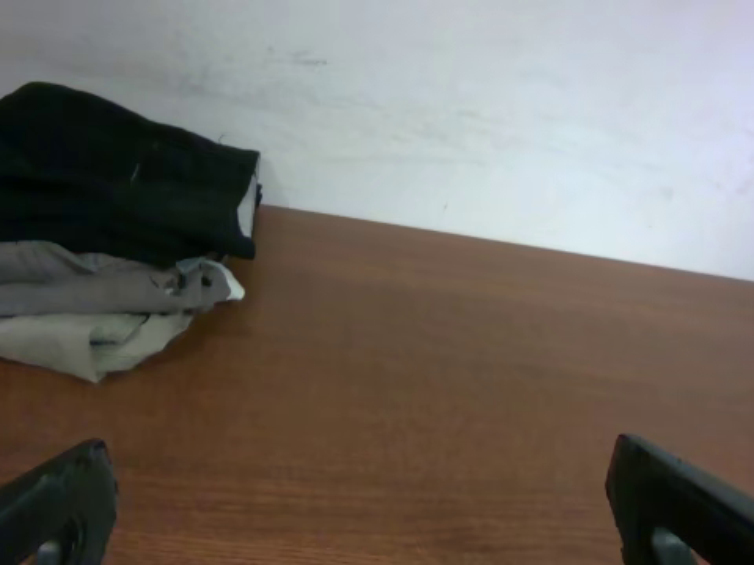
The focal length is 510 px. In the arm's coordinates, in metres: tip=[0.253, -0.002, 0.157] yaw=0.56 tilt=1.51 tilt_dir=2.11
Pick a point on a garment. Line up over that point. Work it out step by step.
Garment: at (21, 277)
Spot straight below the gripper: below the picture
Error right in the picture ≈ -0.201 m
Error up in the picture ≈ 0.217 m
Picture right, in the arm's axes = (cos(yaw), sin(yaw)) = (cos(0.56), sin(0.56)) = (0.847, 0.531)
Picture up, in the arm's axes = (-sin(yaw), cos(yaw)) = (-0.531, 0.847)
Move = error right × picture right + error up × picture up = -0.201 × (0.847, 0.531) + 0.217 × (-0.531, 0.847) = (-0.285, 0.077) m
New position = tip + move = (0.253, -0.002) + (-0.285, 0.077) = (-0.032, 0.075) m
Length of the move = √((-0.285)² + 0.077²) = 0.295 m
Lined up before moving (within 0.02 m)? 0.295 ≥ 0.02, so no
